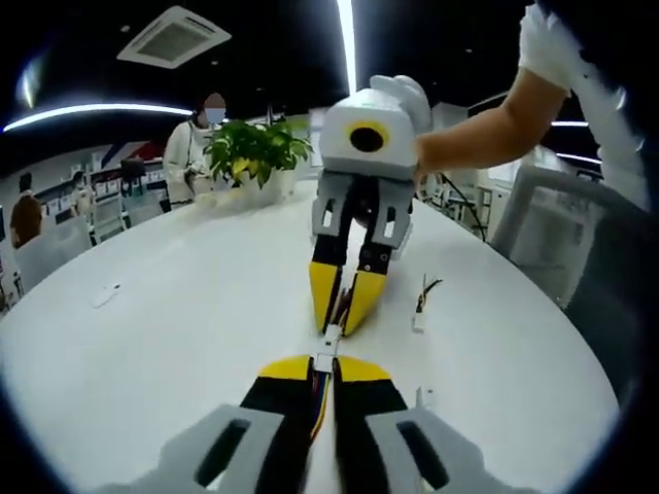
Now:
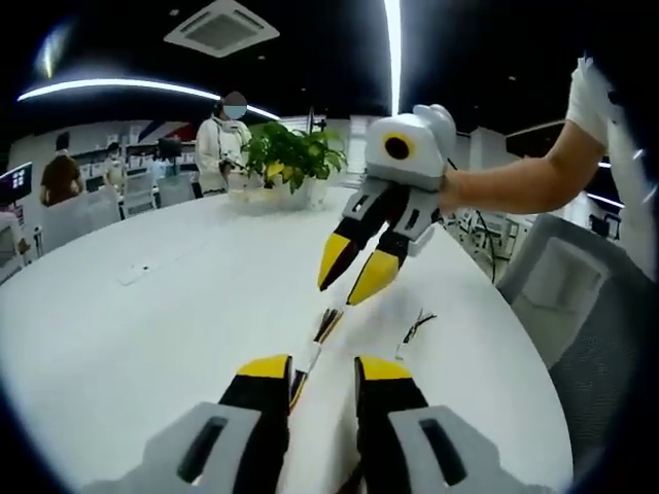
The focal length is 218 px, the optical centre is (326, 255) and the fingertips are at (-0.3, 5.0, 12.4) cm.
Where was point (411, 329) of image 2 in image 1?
[420, 298]
